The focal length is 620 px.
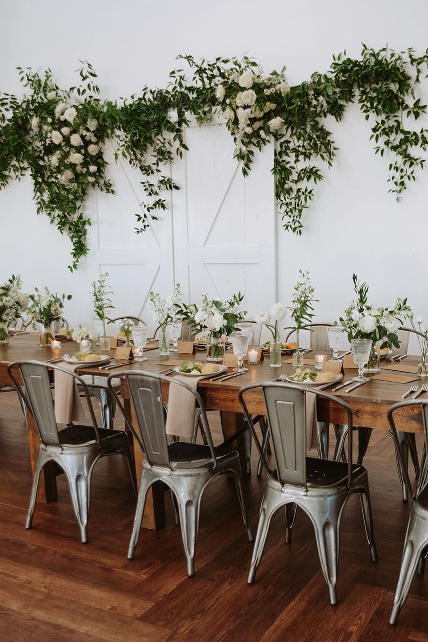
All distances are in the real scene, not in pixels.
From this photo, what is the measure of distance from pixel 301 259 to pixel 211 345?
2432 millimetres

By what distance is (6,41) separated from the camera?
23.5 feet

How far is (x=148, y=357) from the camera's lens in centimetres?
384

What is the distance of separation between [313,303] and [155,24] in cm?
322

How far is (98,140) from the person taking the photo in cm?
655

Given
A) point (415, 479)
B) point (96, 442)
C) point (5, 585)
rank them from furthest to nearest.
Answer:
point (415, 479) → point (96, 442) → point (5, 585)

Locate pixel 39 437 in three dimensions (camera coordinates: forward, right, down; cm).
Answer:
(354, -99, 66)

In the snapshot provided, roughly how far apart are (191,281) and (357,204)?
1.85m

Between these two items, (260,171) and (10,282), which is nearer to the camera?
(10,282)

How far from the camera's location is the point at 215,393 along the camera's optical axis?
3018 mm

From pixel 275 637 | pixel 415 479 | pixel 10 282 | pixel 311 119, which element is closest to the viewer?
pixel 275 637

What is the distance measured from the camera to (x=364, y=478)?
276 cm

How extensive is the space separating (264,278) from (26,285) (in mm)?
3131

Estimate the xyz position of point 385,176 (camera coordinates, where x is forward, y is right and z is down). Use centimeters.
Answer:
(527, 146, -123)

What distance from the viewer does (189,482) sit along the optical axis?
2850mm

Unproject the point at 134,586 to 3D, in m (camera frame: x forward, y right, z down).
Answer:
(2.70, -0.35, 1.16)

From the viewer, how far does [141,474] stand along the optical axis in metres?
3.04

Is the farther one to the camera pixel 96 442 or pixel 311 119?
pixel 311 119

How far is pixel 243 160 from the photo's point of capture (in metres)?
5.83

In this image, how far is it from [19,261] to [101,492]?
4416 mm

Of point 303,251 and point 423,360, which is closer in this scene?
point 423,360

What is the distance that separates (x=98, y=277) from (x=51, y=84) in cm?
217

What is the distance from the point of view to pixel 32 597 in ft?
8.65
